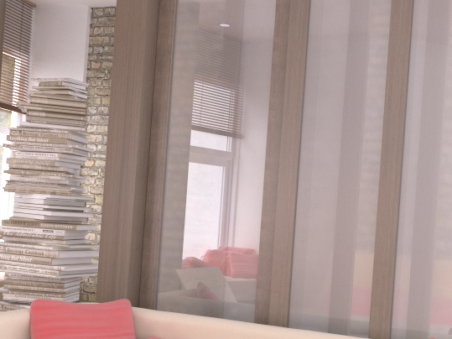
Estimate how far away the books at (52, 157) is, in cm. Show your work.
Edge pixels: (11, 153), (86, 160)
True size ≈ 50.7 cm
Size in the image = sqrt((86 - 11)^2 + (160 - 153)^2) = 75 px
Focal length ≈ 740 px
Distance = focal length * true size / size in the image = 740 * 50.7 / 75 = 500.2 cm
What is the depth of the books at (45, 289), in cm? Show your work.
Edge pixels: (3, 288), (79, 289)
True size ≈ 51.2 cm
Size in the image = sqrt((79 - 3)^2 + (289 - 288)^2) = 76 px
Distance = focal length * true size / size in the image = 740 * 51.2 / 76 = 498.5 cm
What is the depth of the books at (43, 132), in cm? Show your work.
Edge pixels: (10, 130), (85, 135)
True size ≈ 51.2 cm
Size in the image = sqrt((85 - 10)^2 + (135 - 130)^2) = 75 px
Distance = focal length * true size / size in the image = 740 * 51.2 / 75 = 505.2 cm
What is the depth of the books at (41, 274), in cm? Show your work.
Edge pixels: (4, 273), (87, 274)
True size ≈ 55.7 cm
Size in the image = sqrt((87 - 4)^2 + (274 - 273)^2) = 83 px
Distance = focal length * true size / size in the image = 740 * 55.7 / 83 = 496.6 cm
